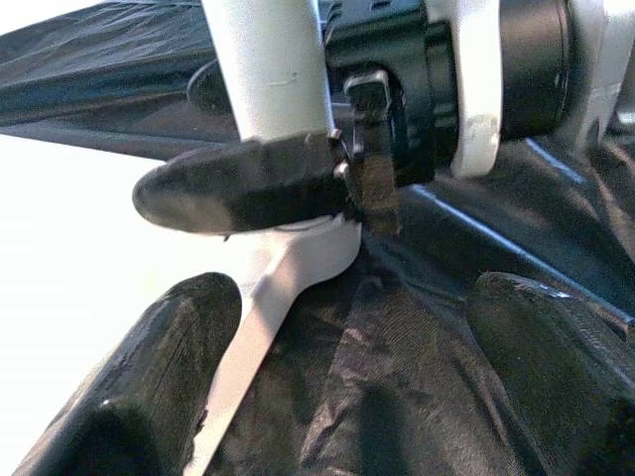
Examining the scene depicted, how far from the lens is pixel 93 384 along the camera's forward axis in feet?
0.198

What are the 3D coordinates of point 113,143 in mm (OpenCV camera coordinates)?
(-148, -67, 283)

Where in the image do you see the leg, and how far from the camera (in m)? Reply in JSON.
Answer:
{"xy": [267, 69], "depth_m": 0.124}

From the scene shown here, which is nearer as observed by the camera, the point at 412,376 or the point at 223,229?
the point at 223,229

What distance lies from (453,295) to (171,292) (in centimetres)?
12.8

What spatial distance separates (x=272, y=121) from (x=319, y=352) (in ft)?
0.310

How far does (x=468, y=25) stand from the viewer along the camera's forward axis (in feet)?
0.327

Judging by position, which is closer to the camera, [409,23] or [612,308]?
[409,23]

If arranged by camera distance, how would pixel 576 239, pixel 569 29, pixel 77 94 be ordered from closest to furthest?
pixel 569 29, pixel 576 239, pixel 77 94

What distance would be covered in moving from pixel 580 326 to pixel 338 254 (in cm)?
12.4

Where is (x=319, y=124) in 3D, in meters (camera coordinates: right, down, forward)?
(-0.001, -0.039, 0.137)

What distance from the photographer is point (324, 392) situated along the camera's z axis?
0.157 m

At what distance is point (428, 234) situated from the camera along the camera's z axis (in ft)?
0.659

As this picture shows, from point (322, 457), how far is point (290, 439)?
0.045 ft

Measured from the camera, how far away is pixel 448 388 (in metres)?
0.149

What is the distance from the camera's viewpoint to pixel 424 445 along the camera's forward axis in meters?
0.137

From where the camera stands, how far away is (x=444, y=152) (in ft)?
0.389

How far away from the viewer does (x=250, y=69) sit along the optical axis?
12.5cm
